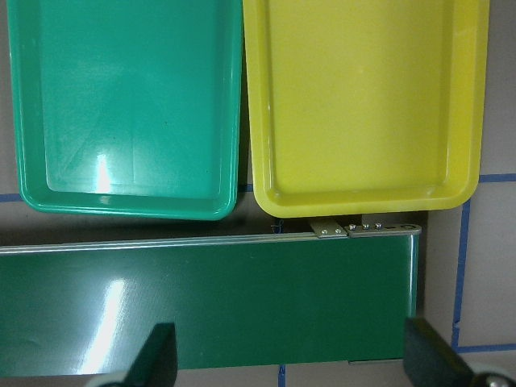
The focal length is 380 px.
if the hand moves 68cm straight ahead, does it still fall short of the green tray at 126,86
No.
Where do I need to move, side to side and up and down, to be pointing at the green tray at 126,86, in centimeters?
left 17; up 15
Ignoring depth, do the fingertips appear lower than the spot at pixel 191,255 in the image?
Yes.
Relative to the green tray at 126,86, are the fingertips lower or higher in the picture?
Lower.
